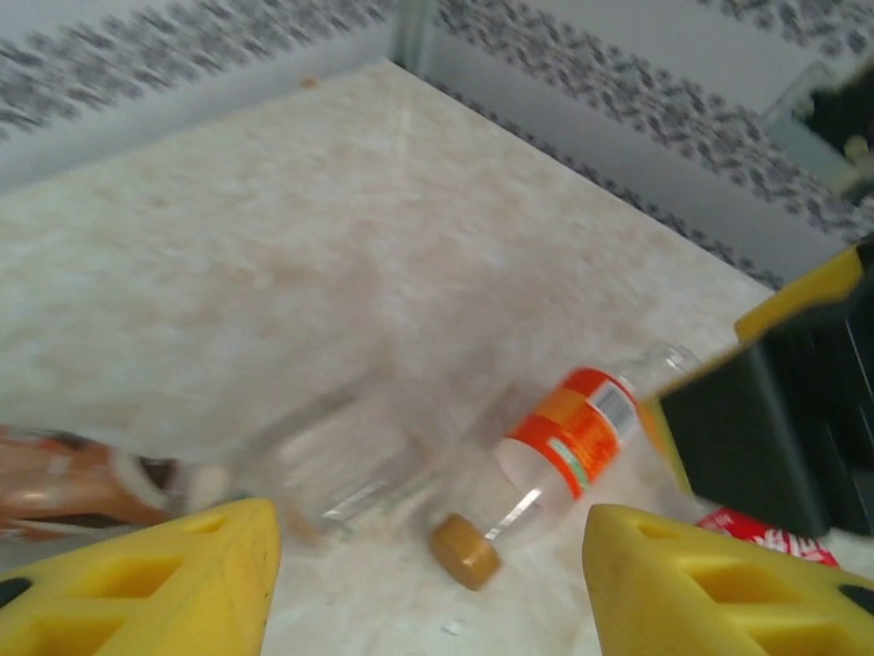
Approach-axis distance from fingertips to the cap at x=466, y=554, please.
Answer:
approximately 129 mm
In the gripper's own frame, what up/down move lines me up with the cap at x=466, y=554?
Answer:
down 152 mm
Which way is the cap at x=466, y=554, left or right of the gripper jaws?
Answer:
right
